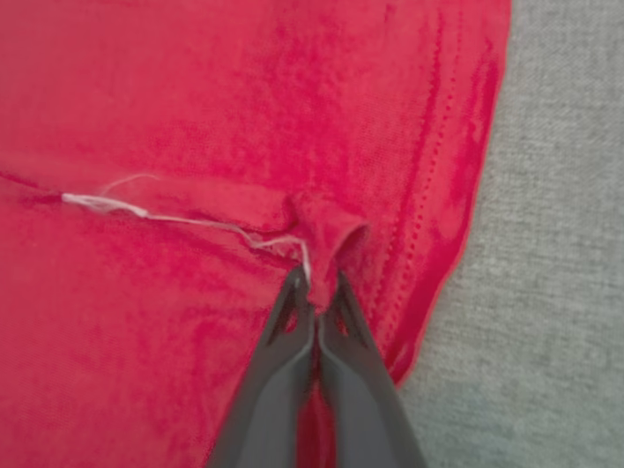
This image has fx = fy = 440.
distance from camera to the point at (340,361) = 7 centimetres.
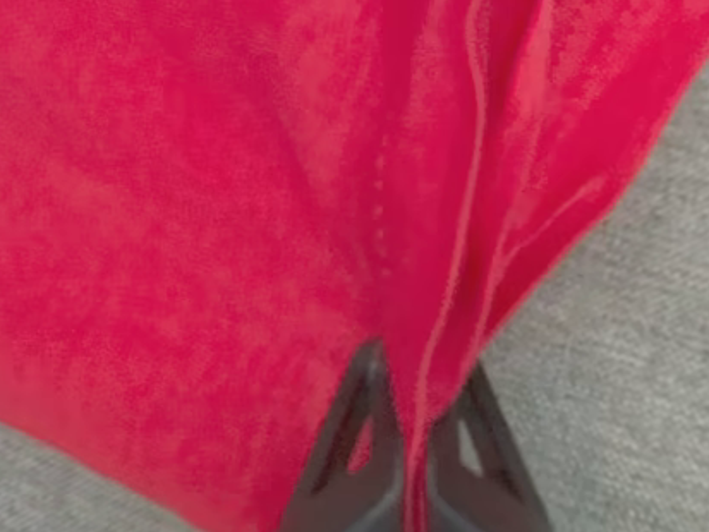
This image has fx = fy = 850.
distance from camera to the point at (261,491) = 11 centimetres.
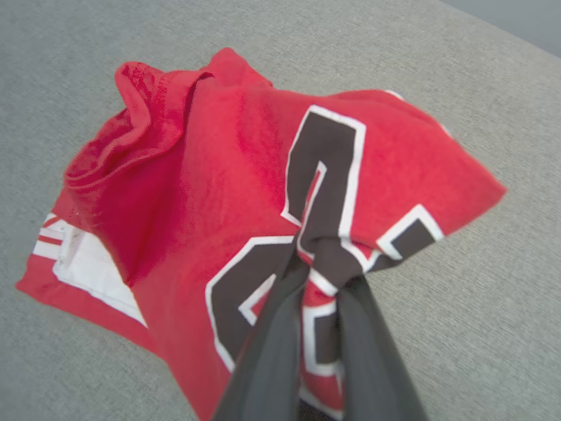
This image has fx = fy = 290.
distance from camera to the point at (78,40) = 25 centimetres.
